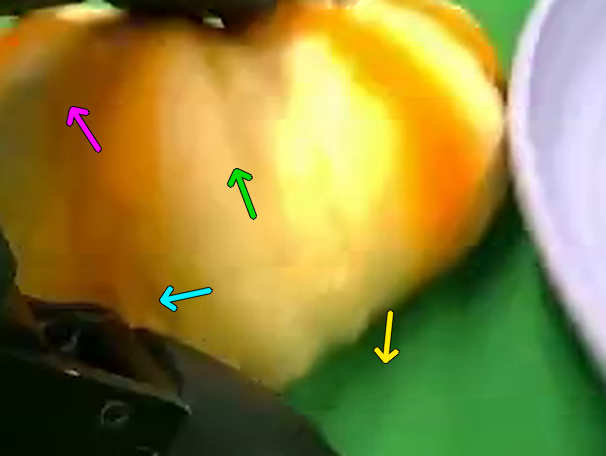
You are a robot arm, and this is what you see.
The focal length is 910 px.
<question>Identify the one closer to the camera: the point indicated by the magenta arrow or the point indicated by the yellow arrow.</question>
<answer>The point indicated by the magenta arrow.</answer>
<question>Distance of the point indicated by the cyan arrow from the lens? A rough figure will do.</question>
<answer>5 in.</answer>
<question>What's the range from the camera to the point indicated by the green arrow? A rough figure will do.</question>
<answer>5 in.</answer>
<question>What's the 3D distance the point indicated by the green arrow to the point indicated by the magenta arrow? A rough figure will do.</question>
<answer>1 in.</answer>
